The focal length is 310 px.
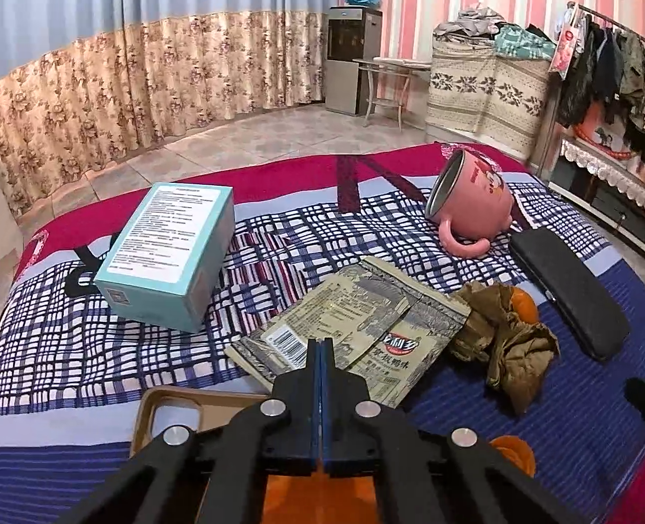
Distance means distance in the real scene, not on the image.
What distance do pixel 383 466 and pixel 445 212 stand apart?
236 mm

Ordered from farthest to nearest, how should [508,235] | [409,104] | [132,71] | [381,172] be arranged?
[409,104], [132,71], [381,172], [508,235]

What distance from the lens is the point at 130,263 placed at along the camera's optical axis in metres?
0.167

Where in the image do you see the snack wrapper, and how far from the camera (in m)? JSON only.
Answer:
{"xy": [354, 327], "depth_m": 0.179}

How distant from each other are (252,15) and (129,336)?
8.397 feet

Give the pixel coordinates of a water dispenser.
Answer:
(352, 58)

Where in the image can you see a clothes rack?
(643,85)

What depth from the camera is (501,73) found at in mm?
1364

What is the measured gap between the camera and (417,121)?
89.21 inches

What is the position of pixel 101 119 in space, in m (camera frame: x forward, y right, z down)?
(1.441, -1.410, -0.930)

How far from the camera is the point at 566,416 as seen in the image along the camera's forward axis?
0.140 m

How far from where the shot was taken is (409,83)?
213.6 cm

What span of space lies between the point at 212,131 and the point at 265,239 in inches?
88.30

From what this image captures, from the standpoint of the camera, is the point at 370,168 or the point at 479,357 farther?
the point at 370,168

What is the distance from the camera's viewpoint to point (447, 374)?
0.174 m

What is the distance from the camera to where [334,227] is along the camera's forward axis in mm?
263

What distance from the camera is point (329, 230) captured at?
26.0cm

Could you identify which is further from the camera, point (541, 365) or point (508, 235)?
point (508, 235)

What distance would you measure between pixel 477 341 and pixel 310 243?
0.146 metres

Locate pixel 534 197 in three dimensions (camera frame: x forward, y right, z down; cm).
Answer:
(34.2, 29.0, -9.1)
